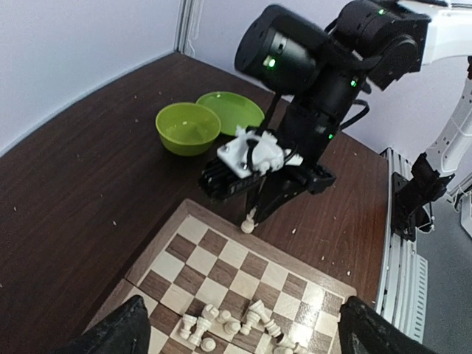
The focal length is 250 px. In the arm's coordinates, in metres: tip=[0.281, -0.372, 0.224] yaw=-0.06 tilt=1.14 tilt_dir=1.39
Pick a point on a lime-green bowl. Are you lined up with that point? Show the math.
Lime-green bowl: at (187, 125)
Going straight down, the gripper lands at: (203, 340)
Gap right in the picture ≈ -0.063 m
Gap up in the picture ≈ 0.354 m
Picture right, in the arm's axes = (cos(yaw), sin(yaw)) = (cos(-0.06), sin(-0.06)) = (0.998, -0.060)
Picture up, in the arm's axes = (-sin(yaw), cos(yaw)) = (0.060, 0.998)
Move = gap right * picture right + gap up * picture up = -0.063 * (0.998, -0.060) + 0.354 * (0.060, 0.998) = (-0.042, 0.357) m
Goal = tip + move = (0.281, -0.372) + (-0.042, 0.357) = (0.239, -0.015) m
Length of the move = sqrt((-0.042)^2 + 0.357^2) = 0.359 m
Lined up (within 0.02 m)? 0.359 >= 0.02, so no
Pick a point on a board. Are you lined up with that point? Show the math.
Board: at (200, 262)
Going straight down, the gripper lands at: (203, 340)
Gap right in the picture ≈ -0.009 m
Gap up in the picture ≈ 0.097 m
Picture right, in the arm's axes = (cos(yaw), sin(yaw)) = (cos(-0.06), sin(-0.06)) = (0.998, -0.060)
Picture up, in the arm's axes = (-sin(yaw), cos(yaw)) = (0.060, 0.998)
Move = gap right * picture right + gap up * picture up = -0.009 * (0.998, -0.060) + 0.097 * (0.060, 0.998) = (-0.003, 0.097) m
Goal = tip + move = (0.281, -0.372) + (-0.003, 0.097) = (0.278, -0.275) m
Length of the move = sqrt((-0.003)^2 + 0.097^2) = 0.097 m
Lined up (within 0.02 m)? 0.097 >= 0.02, so no
